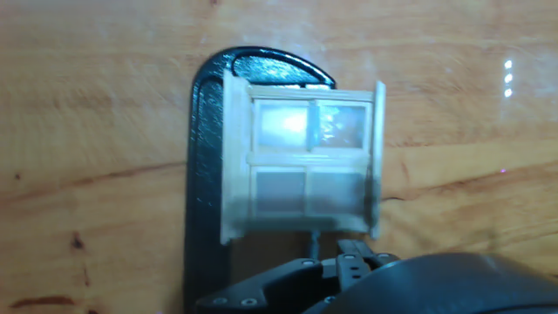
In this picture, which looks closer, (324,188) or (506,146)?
(324,188)

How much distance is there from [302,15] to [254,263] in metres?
0.254

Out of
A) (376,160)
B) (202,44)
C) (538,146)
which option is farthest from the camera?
(538,146)

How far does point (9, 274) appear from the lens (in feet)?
1.274

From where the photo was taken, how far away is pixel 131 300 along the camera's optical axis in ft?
1.300

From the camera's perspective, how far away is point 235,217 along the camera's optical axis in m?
0.367

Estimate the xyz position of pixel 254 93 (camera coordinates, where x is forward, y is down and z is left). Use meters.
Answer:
(0.366, -0.060, 0.028)

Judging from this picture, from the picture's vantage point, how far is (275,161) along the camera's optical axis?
0.369m

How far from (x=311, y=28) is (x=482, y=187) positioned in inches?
9.46

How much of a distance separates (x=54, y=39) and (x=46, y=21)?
0.019 meters

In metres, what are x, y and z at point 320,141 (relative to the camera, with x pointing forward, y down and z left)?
(0.374, -0.016, -0.034)

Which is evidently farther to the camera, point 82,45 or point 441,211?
point 441,211

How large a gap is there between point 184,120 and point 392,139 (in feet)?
0.693

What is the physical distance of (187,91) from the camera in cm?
38.9

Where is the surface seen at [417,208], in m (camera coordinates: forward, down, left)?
(0.409, 0.052, -0.137)

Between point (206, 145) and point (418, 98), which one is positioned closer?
point (206, 145)

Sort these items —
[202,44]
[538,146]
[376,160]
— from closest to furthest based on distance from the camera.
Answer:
1. [376,160]
2. [202,44]
3. [538,146]

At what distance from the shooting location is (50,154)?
0.385 metres

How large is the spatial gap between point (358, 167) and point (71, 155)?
10.94 inches

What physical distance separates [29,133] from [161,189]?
5.38 inches

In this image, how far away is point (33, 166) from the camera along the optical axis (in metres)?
0.385

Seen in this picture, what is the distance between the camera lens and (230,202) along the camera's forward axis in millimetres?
363

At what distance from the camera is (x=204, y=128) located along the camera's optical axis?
377 mm
